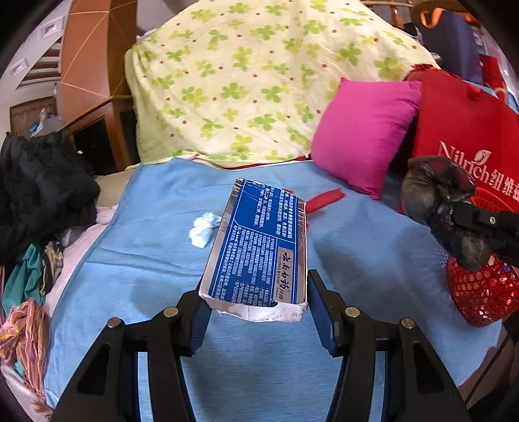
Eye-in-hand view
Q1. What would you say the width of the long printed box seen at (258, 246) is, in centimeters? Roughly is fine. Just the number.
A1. 6

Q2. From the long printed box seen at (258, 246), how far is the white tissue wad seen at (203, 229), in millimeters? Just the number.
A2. 279

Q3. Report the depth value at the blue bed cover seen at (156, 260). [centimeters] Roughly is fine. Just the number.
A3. 34

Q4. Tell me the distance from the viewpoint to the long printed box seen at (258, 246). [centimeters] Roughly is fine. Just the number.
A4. 11

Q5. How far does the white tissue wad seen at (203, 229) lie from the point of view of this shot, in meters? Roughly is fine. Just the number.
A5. 0.37

